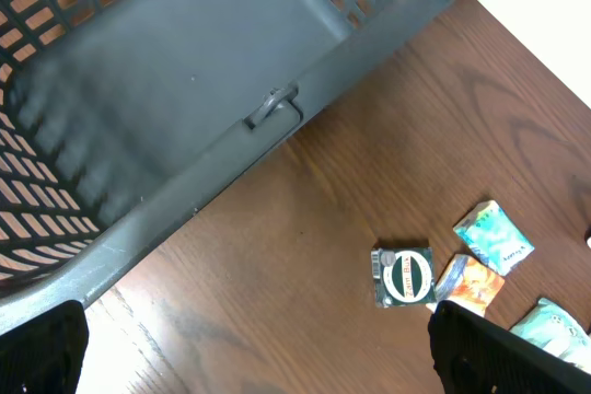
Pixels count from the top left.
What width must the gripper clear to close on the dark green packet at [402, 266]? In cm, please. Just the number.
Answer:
6.5
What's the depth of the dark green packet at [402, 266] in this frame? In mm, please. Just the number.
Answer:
390
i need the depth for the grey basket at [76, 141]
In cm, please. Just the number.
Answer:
37.2
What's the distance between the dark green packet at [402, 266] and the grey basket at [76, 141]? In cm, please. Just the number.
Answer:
37.5
